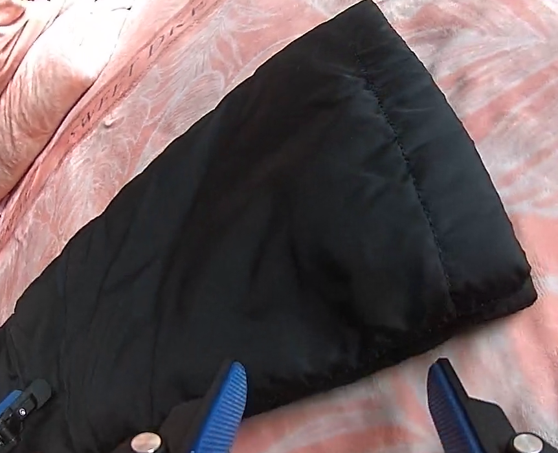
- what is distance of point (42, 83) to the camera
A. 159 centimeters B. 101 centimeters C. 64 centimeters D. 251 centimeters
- C
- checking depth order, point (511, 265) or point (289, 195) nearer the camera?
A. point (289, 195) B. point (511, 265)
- B
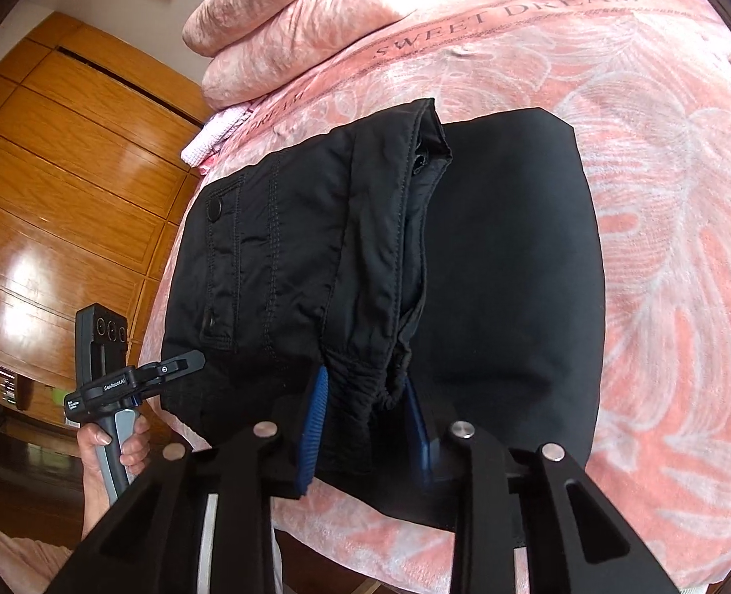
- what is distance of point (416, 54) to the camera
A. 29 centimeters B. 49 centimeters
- A
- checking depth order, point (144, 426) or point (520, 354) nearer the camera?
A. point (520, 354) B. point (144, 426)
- A
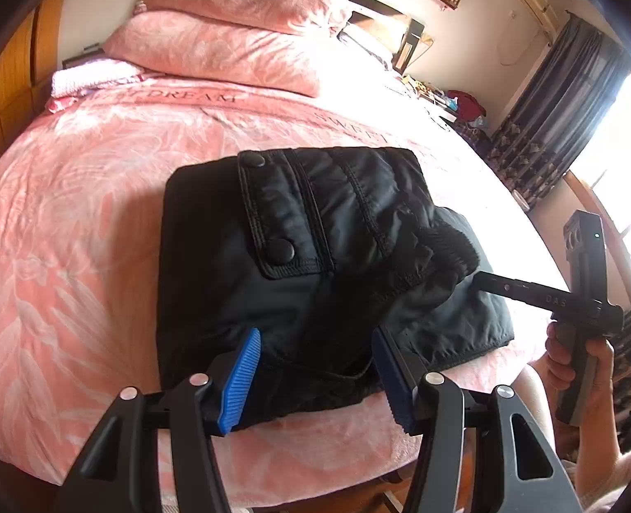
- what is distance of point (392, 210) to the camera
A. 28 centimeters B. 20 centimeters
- B
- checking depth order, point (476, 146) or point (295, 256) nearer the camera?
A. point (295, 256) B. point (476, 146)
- A
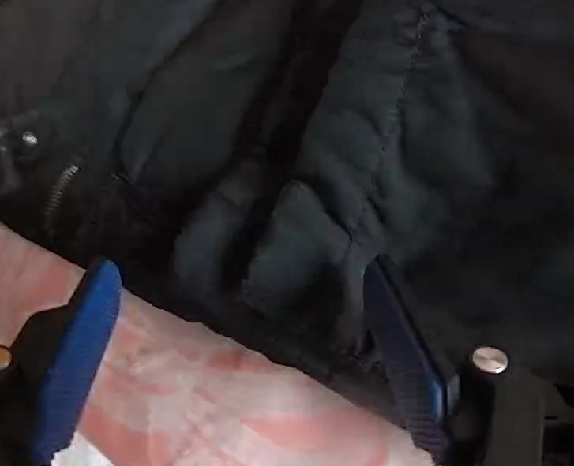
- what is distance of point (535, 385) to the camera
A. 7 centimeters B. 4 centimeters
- A
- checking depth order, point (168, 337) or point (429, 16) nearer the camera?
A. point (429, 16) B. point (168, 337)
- A
